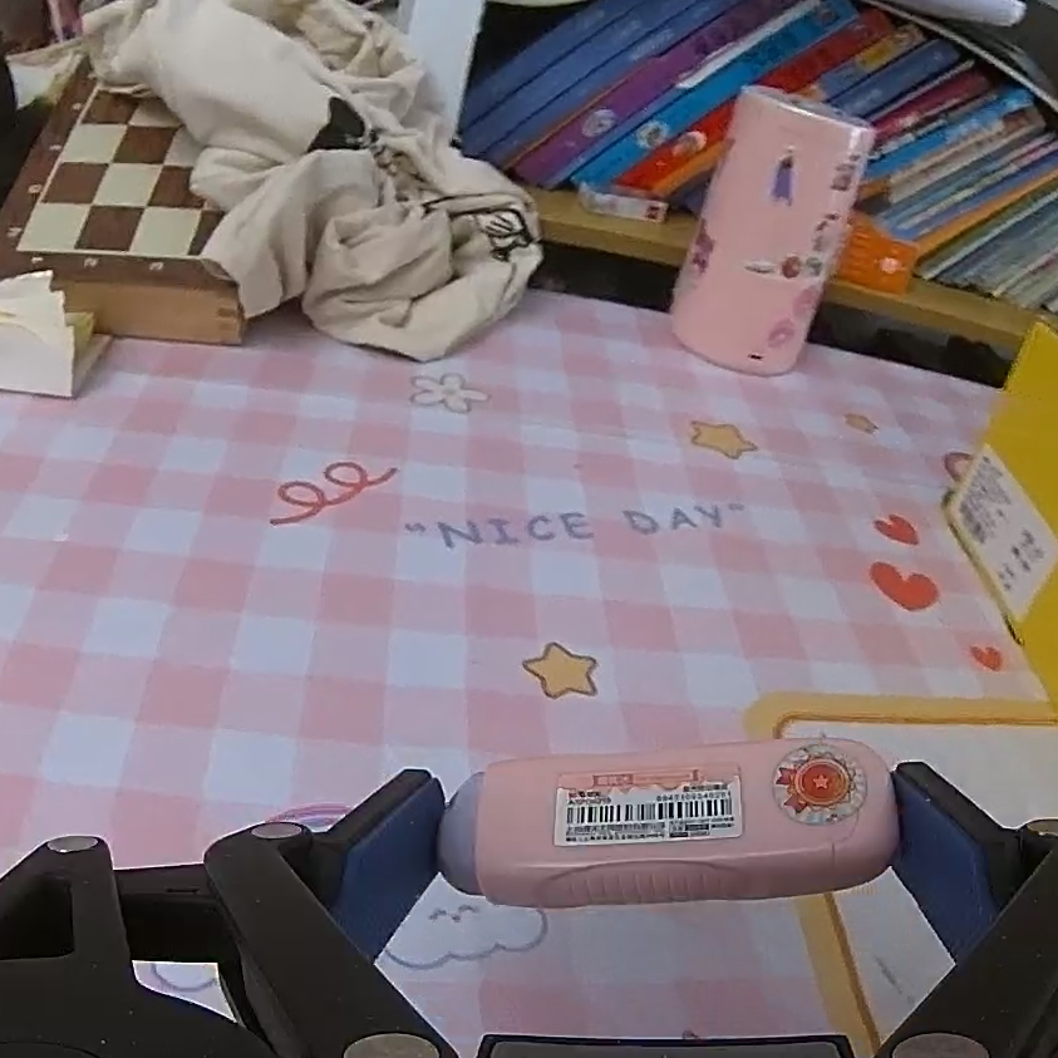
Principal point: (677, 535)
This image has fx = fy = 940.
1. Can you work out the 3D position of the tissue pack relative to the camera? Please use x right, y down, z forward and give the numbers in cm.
(-29.8, -10.0, 34.3)
